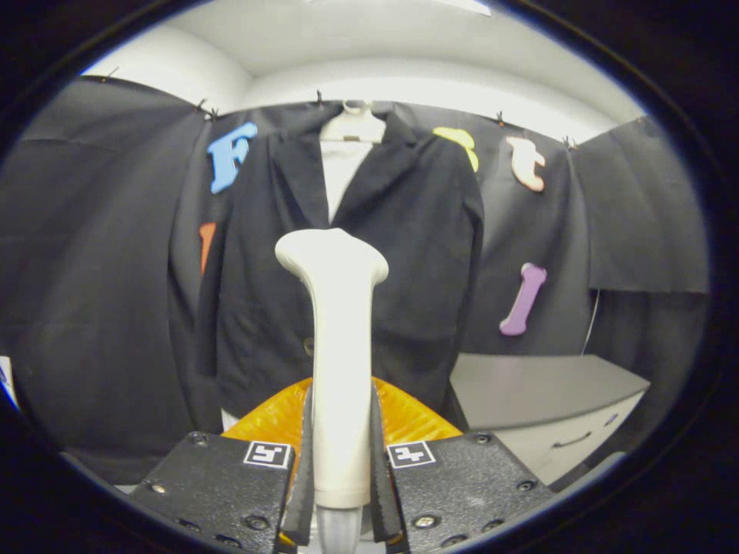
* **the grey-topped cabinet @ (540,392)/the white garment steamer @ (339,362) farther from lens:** grey-topped cabinet
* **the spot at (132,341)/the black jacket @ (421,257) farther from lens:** spot at (132,341)
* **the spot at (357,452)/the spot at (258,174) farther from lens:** spot at (258,174)
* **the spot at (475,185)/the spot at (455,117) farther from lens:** spot at (455,117)
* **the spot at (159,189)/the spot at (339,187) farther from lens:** spot at (159,189)
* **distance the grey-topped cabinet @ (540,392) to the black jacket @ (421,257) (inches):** 14.3
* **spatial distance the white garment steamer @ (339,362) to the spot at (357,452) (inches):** 2.0
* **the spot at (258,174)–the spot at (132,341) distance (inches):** 34.7
